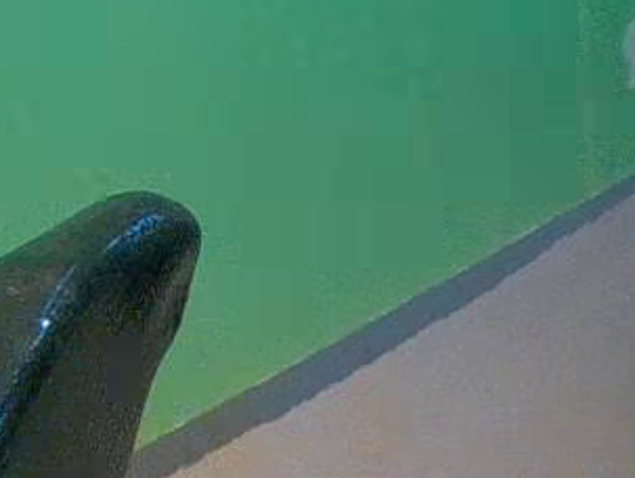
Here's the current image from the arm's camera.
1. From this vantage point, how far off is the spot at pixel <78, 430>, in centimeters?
7.7 cm
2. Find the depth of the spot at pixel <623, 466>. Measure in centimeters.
63.6 cm
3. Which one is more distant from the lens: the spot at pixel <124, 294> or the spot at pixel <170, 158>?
the spot at pixel <170, 158>
